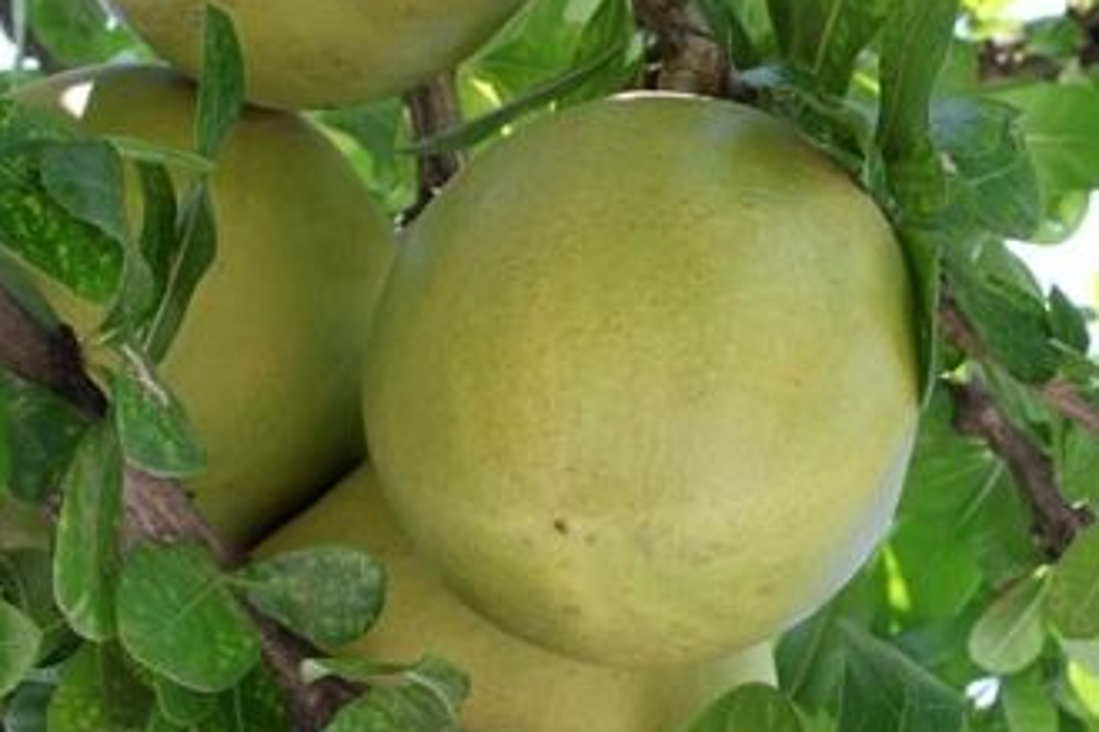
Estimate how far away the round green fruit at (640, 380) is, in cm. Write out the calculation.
Edges: (640, 92), (640, 668)
True span ≈ 20.3 cm
Apparent span = 668 - 92 = 576 px
Focal length ≈ 2880 px
Depth = focal length × true span / apparent span = 2880 × 20.3 / 576 = 101.5 cm
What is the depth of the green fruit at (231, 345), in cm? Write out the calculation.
Edges: (111, 66), (285, 520)
True span ≈ 20.3 cm
Apparent span = √((285 - 111)² + (520 - 66)²) = 486 px
Depth = focal length × true span / apparent span = 2880 × 20.3 / 486 = 120.3 cm
